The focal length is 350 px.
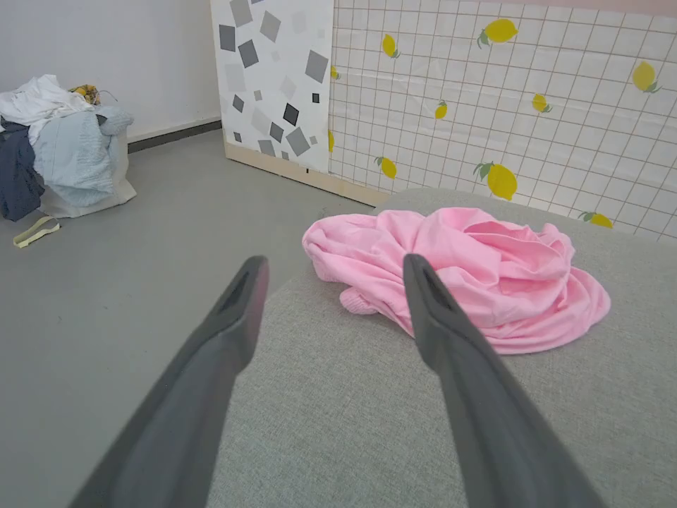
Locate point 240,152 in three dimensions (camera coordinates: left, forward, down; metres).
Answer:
(0.384, 1.331, -0.400)

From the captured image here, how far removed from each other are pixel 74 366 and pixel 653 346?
838mm

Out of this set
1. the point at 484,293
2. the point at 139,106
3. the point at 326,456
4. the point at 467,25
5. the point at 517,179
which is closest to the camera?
the point at 326,456

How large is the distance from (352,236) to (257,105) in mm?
1055

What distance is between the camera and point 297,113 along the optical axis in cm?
110.5

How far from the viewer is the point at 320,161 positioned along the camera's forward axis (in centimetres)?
114.7

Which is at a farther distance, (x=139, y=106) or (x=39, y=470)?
(x=139, y=106)

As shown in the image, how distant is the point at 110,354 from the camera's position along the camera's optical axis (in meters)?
0.660

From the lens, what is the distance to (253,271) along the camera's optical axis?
0.101 meters

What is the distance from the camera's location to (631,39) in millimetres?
633

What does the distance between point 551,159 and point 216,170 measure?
43.38 inches

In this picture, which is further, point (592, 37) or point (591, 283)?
point (592, 37)

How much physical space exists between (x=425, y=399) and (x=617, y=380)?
0.431ft

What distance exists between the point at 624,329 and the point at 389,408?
0.659 feet

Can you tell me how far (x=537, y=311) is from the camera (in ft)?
0.833

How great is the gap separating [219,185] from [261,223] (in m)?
0.301

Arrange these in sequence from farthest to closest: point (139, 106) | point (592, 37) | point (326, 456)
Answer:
point (139, 106)
point (592, 37)
point (326, 456)

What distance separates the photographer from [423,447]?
204mm

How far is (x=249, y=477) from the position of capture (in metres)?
0.188

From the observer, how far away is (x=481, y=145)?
0.865m

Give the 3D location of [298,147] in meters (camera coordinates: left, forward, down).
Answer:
(0.138, 1.169, -0.365)

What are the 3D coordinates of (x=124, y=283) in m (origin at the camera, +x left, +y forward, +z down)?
(0.522, 0.818, 0.071)

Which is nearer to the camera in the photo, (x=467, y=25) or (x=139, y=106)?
(x=467, y=25)
